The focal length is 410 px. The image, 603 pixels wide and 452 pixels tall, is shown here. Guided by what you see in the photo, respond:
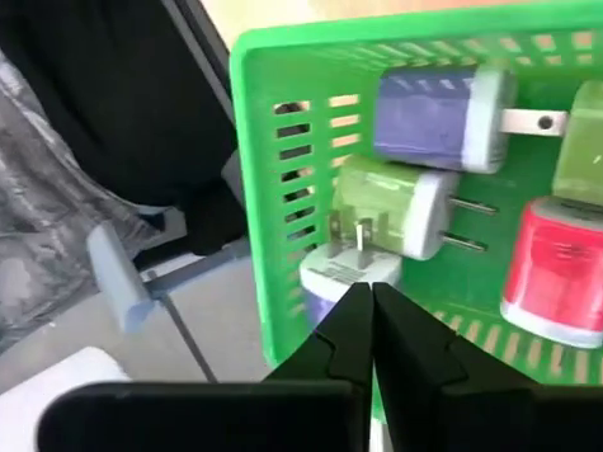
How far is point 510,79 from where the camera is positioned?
12.1 cm

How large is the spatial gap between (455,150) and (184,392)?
0.118m

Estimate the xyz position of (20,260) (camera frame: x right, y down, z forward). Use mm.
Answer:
(-359, 45, 550)

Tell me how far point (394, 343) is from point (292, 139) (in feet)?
0.294

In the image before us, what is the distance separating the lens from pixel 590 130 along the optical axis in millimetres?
107

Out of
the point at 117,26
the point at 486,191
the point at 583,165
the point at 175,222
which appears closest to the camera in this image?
the point at 583,165

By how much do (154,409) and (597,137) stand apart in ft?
0.408

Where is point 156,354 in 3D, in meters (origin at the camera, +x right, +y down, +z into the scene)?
(-0.587, 0.527, 1.717)

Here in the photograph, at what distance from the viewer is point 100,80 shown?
1.511 ft

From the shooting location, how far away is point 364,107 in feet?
0.519

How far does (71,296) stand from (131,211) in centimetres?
15.3

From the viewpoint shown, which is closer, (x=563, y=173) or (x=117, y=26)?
(x=563, y=173)

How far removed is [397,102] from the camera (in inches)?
5.35

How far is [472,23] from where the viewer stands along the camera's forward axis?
8.9 cm

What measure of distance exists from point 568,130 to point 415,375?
90mm

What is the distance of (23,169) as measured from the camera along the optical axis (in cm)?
50.9

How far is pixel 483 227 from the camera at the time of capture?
0.160m

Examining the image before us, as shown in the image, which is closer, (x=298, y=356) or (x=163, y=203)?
(x=298, y=356)

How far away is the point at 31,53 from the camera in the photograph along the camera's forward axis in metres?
0.464

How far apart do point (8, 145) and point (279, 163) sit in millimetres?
488

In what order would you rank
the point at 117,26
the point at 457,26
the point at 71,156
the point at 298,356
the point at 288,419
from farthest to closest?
1. the point at 71,156
2. the point at 117,26
3. the point at 457,26
4. the point at 298,356
5. the point at 288,419

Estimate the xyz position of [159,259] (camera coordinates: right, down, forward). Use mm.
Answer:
(-215, 51, 640)

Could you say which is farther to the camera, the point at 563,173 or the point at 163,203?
the point at 163,203
